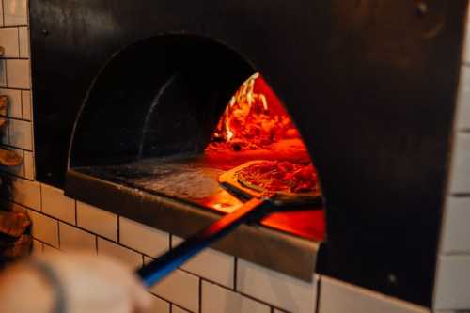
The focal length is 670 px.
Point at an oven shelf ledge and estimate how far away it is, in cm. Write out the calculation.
Location: (195, 220)
Edge pixels: (67, 180), (315, 263)
Size in the image = sqrt((315 - 67)**2 + (263 - 180)**2) = 262 px
Physical size ~ 65.0 cm
Depth = focal length * physical size / size in the image = 670 * 65.0 / 262 = 166.2 cm
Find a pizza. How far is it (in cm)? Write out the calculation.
Location: (279, 177)
Edge pixels: (237, 174), (317, 179)
Size in the image = sqrt((317 - 237)**2 + (179 - 174)**2) = 80 px
Physical size ~ 21.8 cm
Depth = focal length * physical size / size in the image = 670 * 21.8 / 80 = 182.6 cm
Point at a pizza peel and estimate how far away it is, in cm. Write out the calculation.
Location: (227, 223)
Edge pixels: (138, 275), (319, 191)
Size in the image = sqrt((319 - 138)**2 + (275 - 191)**2) = 200 px
Physical size ~ 42.8 cm
Depth = focal length * physical size / size in the image = 670 * 42.8 / 200 = 143.4 cm
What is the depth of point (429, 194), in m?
1.37
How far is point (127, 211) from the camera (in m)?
1.84
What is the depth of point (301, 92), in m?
1.50
